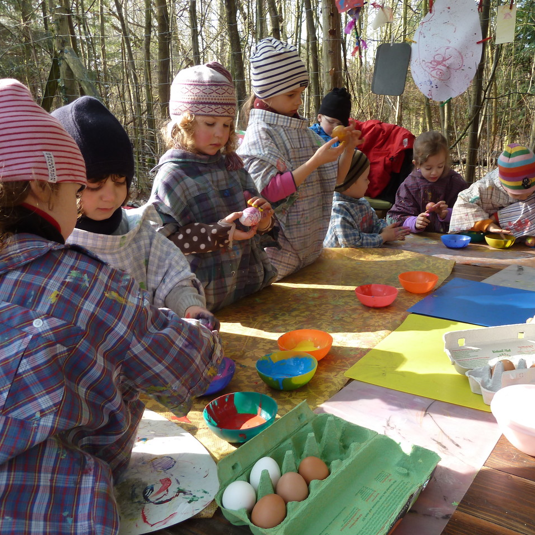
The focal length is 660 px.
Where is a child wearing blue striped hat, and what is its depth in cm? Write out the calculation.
Pixel: (290, 155)
Opposite edges: (269, 37), (307, 264)
Size in pixels = √((307 − 269)² + (264 − 37)²) = 230 px
Real size ≈ 65.6 cm
Distance from the camera = focal length × real size / size in pixels = 660 × 65.6 / 230 = 188.2 cm
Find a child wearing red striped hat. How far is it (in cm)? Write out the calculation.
Pixel: (212, 188)
Opposite edges: (188, 68), (231, 302)
Size in pixels = √((231 − 188)² + (302 − 68)²) = 238 px
Real size ≈ 57.4 cm
Distance from the camera = focal length × real size / size in pixels = 660 × 57.4 / 238 = 159.2 cm
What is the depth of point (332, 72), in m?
2.63
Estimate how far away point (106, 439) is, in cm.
98.7
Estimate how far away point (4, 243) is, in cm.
89.2
